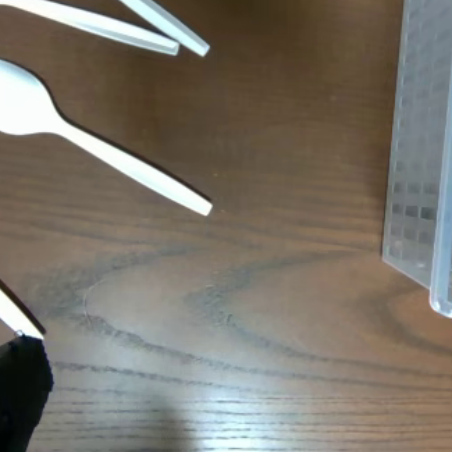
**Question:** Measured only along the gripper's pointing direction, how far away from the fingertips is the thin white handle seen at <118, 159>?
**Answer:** 18.3 cm

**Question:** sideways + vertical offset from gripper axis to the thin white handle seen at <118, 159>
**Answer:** 8.1 cm to the left, 2.4 cm down

